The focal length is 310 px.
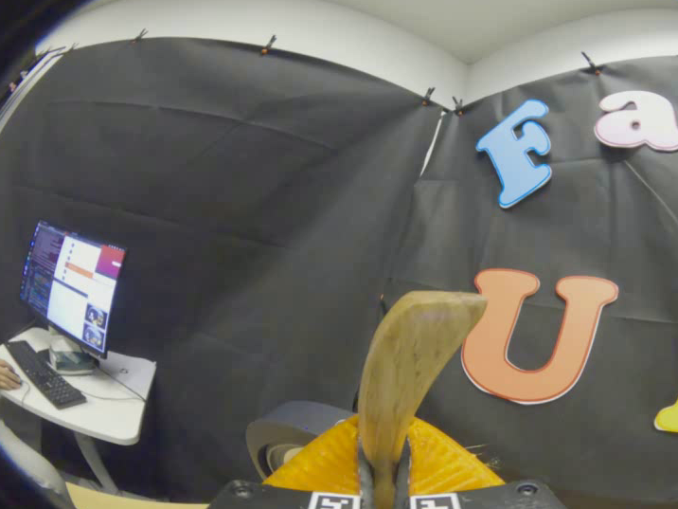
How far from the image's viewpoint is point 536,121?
705 mm

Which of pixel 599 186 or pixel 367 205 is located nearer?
pixel 599 186

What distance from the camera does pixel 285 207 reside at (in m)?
1.096

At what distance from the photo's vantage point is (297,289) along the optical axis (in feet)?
3.330

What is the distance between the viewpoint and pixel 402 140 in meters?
1.172

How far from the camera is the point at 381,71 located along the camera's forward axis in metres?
1.350

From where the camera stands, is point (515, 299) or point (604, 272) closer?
point (604, 272)

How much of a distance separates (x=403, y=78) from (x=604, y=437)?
1794mm

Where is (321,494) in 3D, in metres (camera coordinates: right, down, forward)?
(-0.007, 0.072, 0.060)

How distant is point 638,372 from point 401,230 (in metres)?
0.893

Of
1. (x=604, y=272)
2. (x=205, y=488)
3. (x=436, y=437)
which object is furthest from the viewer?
(x=205, y=488)

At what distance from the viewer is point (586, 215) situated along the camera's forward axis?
1.637ft

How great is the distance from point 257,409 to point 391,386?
1.062m

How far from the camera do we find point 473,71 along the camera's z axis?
1581 mm

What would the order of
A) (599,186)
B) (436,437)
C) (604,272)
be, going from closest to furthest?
(436,437) < (604,272) < (599,186)

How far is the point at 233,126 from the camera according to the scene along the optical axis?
41.54 inches

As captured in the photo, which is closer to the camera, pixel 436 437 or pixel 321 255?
pixel 436 437

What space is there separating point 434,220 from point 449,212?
63 millimetres

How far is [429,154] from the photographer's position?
3.796 ft

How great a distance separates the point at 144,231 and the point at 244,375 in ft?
2.217

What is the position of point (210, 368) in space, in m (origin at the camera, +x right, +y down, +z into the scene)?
(-0.456, 0.421, 0.946)

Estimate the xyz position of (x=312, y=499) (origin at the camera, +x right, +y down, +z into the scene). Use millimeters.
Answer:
(-10, 71, 57)

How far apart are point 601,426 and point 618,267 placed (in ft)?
1.081
